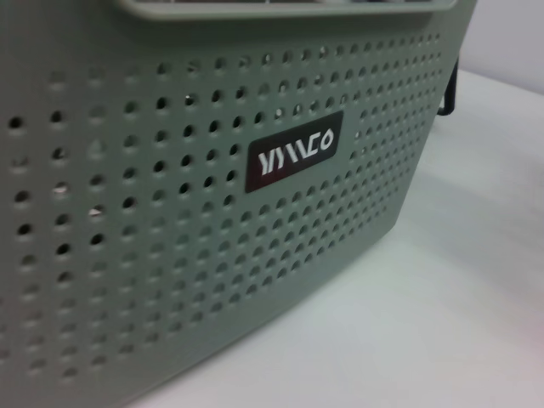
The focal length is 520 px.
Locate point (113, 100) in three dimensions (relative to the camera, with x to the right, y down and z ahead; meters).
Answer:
(-0.041, -0.029, 0.141)

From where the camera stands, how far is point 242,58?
0.549ft

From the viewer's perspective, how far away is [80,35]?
125 mm

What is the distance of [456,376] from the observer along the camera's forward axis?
0.262m

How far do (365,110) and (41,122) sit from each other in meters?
0.151

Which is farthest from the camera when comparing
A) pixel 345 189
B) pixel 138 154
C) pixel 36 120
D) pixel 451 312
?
pixel 451 312

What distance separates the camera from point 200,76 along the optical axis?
15.7cm

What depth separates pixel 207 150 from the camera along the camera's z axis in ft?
0.569

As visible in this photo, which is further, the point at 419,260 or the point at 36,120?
the point at 419,260

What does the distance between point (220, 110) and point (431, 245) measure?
0.246 metres

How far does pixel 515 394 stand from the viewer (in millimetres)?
256

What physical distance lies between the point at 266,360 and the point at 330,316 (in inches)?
2.02

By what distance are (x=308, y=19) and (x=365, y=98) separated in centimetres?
6.6

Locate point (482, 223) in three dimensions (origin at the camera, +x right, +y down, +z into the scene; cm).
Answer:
(16.9, 1.3, 40.9)

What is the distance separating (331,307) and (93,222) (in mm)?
171

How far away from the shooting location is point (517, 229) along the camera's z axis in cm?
40.8

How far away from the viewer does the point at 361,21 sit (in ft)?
0.663

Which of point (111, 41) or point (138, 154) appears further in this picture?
point (138, 154)

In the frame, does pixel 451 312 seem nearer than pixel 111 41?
No

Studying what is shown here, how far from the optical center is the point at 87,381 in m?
0.186

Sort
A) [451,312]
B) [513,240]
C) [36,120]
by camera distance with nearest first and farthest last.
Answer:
[36,120], [451,312], [513,240]

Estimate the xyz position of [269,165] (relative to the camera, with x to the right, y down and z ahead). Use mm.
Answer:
(1, -16, 200)
